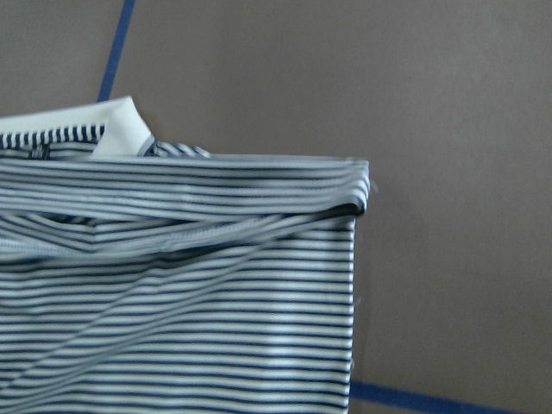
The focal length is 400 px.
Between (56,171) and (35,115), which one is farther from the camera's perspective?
(35,115)

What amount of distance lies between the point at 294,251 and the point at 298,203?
0.029 m

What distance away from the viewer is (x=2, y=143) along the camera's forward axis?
29.6 cm

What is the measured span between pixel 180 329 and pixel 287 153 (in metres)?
0.129

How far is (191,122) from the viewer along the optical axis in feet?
0.924

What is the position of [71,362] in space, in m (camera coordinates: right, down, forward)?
(-0.127, 0.097, 0.246)

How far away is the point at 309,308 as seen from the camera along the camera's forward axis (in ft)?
0.762

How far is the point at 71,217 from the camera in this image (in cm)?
27.1

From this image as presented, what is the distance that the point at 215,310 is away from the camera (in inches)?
9.45

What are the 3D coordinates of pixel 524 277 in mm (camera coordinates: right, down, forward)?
(140, 41, 225)

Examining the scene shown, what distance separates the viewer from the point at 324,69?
0.273m

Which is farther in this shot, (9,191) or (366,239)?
(9,191)

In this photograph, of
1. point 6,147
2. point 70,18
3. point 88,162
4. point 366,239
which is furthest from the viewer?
point 70,18

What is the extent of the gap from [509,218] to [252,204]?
6.01 inches

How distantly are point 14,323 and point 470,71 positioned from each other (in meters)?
0.342

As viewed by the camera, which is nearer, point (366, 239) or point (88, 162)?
point (366, 239)

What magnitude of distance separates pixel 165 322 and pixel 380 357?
0.424ft

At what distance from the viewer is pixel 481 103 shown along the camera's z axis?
252 mm

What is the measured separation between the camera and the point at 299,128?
266 mm

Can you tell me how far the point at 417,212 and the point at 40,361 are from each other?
0.252m

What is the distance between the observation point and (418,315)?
0.230 meters

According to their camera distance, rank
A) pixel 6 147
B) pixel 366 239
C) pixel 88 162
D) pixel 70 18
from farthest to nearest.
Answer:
pixel 70 18 → pixel 6 147 → pixel 88 162 → pixel 366 239

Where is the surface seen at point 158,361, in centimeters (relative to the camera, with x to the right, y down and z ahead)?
(-7.1, 9.4, 24.0)
